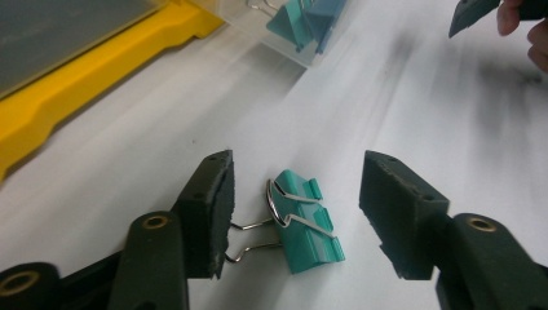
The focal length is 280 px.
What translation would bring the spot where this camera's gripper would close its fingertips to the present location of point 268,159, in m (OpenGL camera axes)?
(-0.013, 0.005, -0.042)

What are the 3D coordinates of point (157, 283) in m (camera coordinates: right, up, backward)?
(-0.021, -0.023, -0.050)

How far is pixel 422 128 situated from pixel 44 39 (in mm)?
220

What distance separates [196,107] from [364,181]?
110mm

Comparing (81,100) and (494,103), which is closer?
(81,100)

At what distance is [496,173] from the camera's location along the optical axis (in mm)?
188

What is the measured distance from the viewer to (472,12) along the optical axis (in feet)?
0.64

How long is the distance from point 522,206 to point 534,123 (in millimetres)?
94

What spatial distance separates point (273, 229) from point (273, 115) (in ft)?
0.24

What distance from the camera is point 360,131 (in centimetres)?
18.3

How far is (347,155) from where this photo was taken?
169 millimetres

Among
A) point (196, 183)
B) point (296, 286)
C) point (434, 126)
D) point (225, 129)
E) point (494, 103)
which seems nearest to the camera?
point (196, 183)

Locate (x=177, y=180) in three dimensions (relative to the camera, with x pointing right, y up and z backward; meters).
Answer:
(-0.047, -0.012, -0.138)

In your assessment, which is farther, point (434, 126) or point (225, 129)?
point (434, 126)

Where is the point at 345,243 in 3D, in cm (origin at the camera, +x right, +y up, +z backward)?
(3.5, -4.4, -13.8)

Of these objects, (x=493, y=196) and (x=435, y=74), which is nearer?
(x=493, y=196)

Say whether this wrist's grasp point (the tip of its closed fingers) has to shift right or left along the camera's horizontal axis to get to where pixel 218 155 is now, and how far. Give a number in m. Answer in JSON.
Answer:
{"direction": "left", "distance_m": 0.029}

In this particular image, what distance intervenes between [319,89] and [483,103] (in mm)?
143

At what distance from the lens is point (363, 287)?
12.8cm

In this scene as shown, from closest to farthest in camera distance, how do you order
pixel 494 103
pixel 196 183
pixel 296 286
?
pixel 196 183 < pixel 296 286 < pixel 494 103

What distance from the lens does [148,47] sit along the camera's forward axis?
15.8cm

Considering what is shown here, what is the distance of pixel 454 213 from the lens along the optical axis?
0.16m

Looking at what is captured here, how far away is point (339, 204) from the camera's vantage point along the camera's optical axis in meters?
0.15

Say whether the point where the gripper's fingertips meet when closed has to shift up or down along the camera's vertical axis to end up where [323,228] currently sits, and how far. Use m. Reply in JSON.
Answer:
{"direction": "down", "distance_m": 0.026}

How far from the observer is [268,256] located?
0.13m

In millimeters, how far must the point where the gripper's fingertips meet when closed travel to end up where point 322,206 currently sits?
41

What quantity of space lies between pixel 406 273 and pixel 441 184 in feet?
0.40
